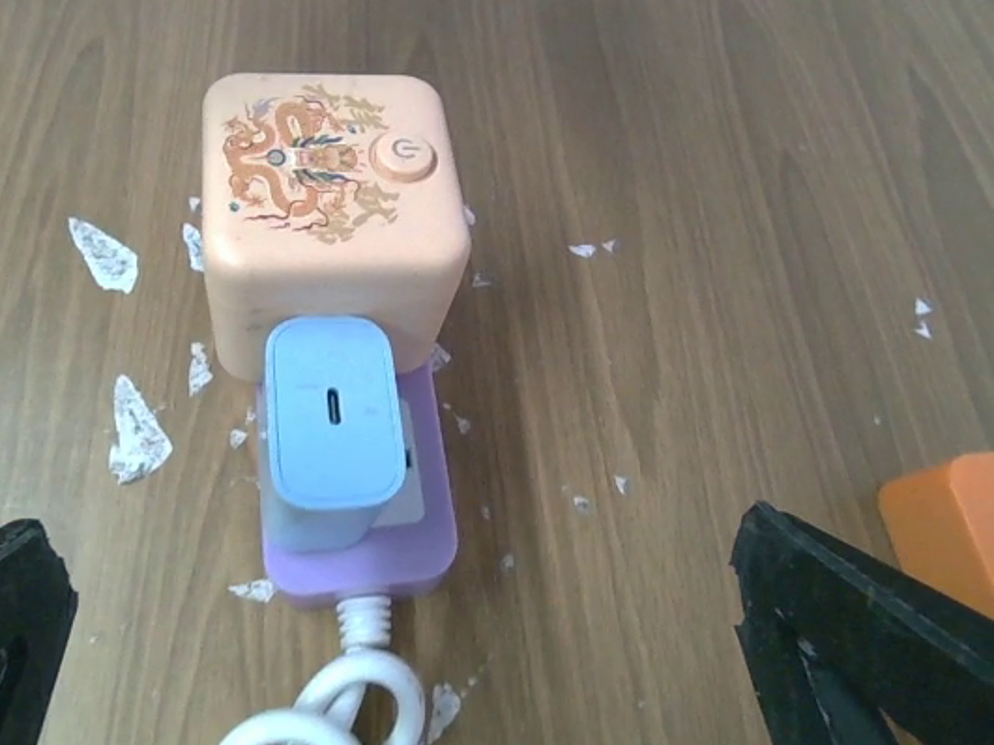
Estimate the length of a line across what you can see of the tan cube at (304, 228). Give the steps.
Real size ~ 5.5 cm
Edges: (203, 228), (467, 228)
Size in the image = 467 - 203 = 264 px
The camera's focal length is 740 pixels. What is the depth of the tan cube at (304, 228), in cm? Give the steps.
Distance from the camera = focal length * real size / size in the image = 740 * 5.5 / 264 = 15.4 cm
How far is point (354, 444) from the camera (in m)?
0.149
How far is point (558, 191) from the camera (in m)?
0.275
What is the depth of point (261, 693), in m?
0.191
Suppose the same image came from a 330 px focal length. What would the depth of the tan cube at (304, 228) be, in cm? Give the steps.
Distance from the camera = focal length * real size / size in the image = 330 * 5.5 / 264 = 6.9 cm
